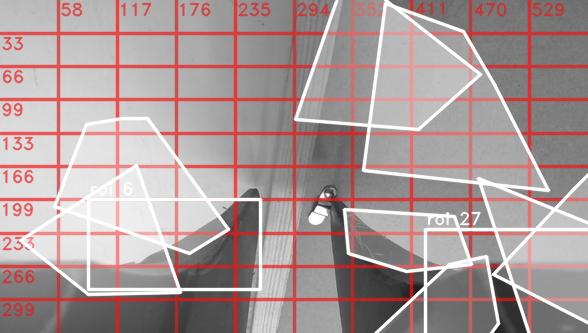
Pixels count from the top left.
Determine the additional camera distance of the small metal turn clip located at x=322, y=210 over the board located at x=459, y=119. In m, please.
0.021 metres

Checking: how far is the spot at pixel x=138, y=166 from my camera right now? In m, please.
0.152 metres

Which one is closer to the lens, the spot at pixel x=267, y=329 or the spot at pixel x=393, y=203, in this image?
the spot at pixel x=393, y=203

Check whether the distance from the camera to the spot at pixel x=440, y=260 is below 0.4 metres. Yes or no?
yes

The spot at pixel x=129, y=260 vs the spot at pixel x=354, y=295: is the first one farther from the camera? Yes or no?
yes

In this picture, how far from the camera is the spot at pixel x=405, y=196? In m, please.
0.153 metres

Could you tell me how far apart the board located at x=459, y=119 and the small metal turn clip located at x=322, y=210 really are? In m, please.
0.075 metres

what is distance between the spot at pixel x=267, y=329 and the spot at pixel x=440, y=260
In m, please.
0.111 metres

